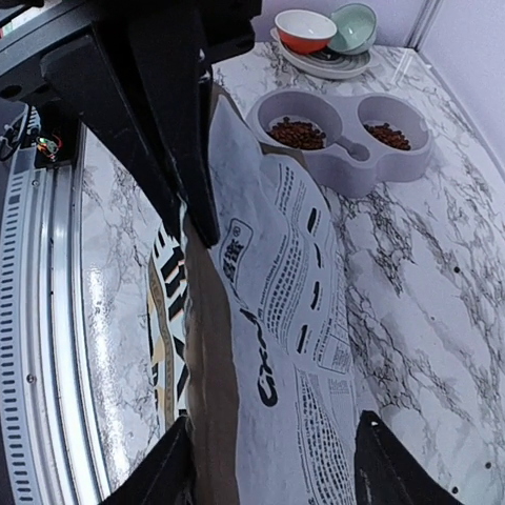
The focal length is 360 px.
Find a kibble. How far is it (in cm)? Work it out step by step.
Pixel: (295, 134)
Endpoints: (272, 128), (324, 140)
Apparent size = √((324 - 272)² + (140 - 128)²) = 53 px
Actual size ≈ 7.9 cm
Depth = focal length × actual size / apparent size = 360 × 7.9 / 53 = 53.7 cm
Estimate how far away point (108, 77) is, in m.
0.09
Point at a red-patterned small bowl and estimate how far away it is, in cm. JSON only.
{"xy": [306, 31], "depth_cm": 62.1}
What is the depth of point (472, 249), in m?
0.49
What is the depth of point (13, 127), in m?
0.49
